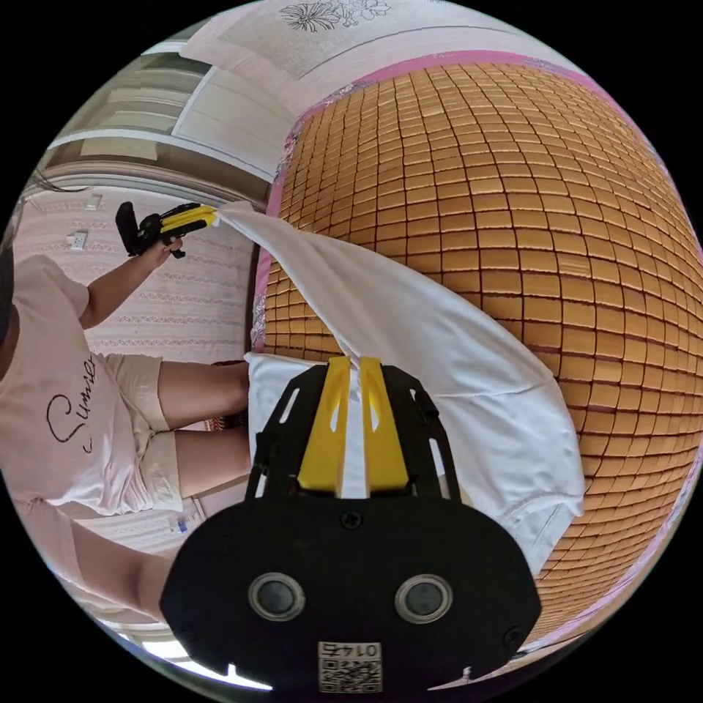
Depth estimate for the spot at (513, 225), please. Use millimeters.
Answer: 155 mm
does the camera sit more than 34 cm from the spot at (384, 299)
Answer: no
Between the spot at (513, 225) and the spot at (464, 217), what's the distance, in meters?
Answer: 0.059 m
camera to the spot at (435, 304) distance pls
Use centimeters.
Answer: 20.7 cm
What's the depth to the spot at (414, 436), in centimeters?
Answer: 7.1 cm
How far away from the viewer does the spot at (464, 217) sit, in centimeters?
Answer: 18.7 cm
